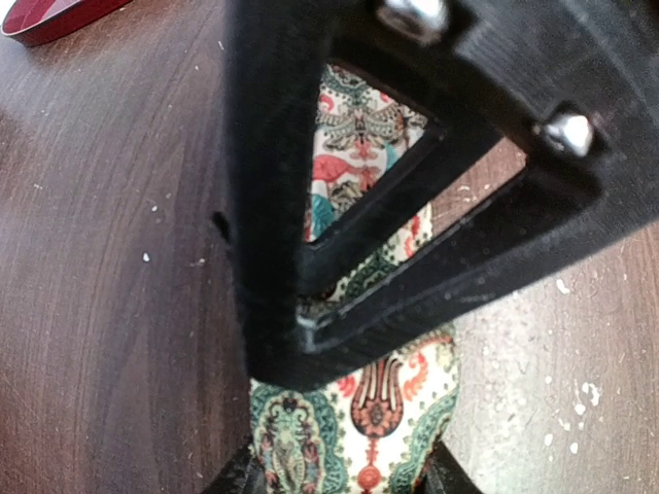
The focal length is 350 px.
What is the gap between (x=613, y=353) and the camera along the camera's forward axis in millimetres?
103

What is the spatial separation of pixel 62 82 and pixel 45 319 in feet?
0.56

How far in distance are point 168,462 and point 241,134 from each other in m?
0.12

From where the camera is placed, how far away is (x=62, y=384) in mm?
109

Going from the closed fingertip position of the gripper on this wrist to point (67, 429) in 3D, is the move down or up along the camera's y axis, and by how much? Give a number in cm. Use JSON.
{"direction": "down", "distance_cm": 2.1}

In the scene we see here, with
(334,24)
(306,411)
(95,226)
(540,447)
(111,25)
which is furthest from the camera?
(111,25)

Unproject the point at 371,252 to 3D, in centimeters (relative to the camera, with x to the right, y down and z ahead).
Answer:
(0.8, -0.1, 8.3)

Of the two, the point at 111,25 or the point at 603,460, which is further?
the point at 111,25

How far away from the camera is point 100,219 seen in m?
0.13

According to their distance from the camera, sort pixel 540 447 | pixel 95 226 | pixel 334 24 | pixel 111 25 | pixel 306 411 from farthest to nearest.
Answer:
1. pixel 111 25
2. pixel 95 226
3. pixel 540 447
4. pixel 306 411
5. pixel 334 24

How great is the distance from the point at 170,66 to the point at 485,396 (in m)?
0.22

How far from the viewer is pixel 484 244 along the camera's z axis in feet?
0.15

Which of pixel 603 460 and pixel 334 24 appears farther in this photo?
pixel 603 460

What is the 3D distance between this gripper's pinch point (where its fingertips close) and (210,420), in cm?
4.7

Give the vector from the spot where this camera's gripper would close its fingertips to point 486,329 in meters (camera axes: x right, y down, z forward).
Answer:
(0.050, -0.027, 0.017)

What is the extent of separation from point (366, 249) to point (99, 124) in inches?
6.67

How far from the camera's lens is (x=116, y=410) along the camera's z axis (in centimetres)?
10.6

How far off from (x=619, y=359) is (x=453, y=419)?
0.07 meters

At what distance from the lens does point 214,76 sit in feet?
0.50

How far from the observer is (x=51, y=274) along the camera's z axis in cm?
12.5

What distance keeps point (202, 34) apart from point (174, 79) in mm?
39

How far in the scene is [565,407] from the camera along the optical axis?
3.91 inches

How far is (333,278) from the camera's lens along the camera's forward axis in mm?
83

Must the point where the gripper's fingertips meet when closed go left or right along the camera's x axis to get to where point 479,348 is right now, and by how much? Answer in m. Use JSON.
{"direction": "right", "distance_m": 0.047}

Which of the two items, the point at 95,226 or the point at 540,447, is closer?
the point at 540,447

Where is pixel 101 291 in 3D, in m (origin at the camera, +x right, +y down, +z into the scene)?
(-0.099, 0.014, 0.121)

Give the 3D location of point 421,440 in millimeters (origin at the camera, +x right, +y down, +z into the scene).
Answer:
(19, 43, 71)
